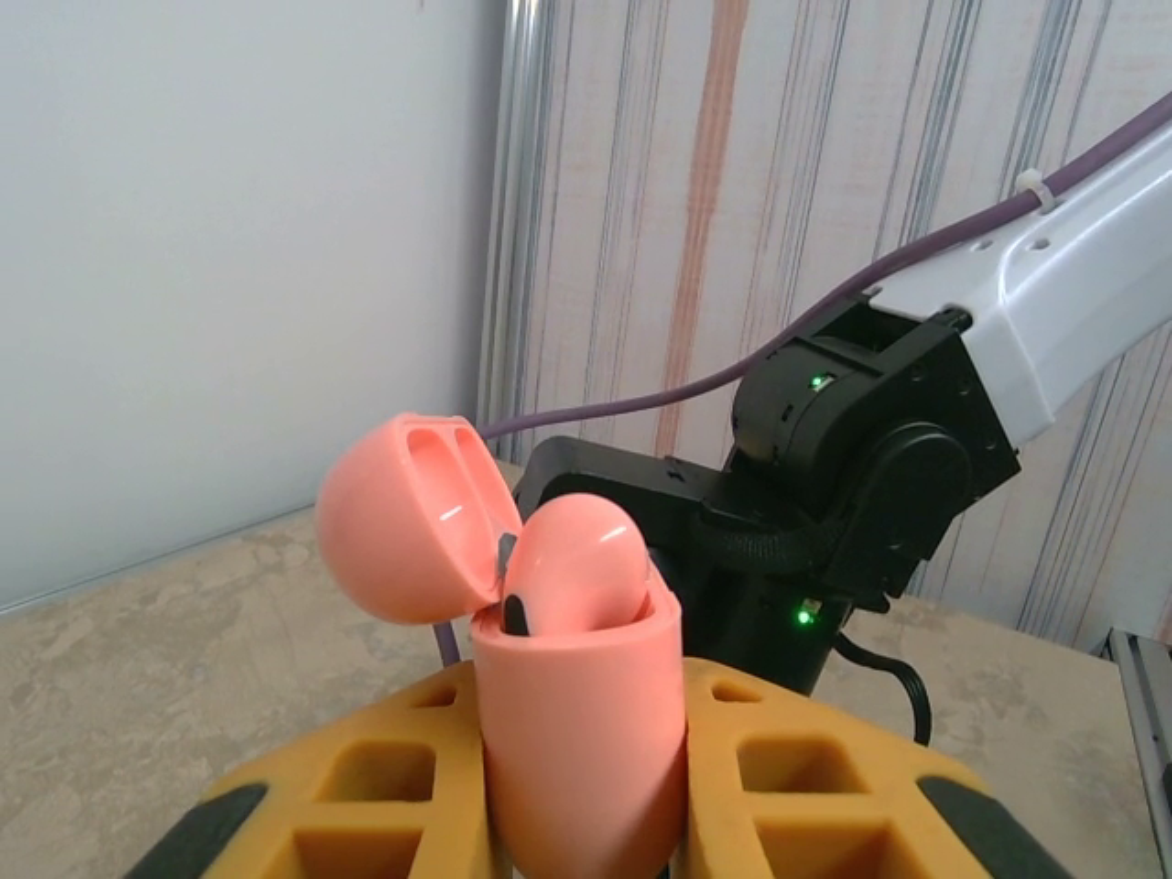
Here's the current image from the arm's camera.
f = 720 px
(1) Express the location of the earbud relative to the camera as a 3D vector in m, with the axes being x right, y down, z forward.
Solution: (0.000, 0.013, 0.072)
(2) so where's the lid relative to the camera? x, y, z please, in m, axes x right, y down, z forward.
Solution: (-0.017, 0.008, 0.074)
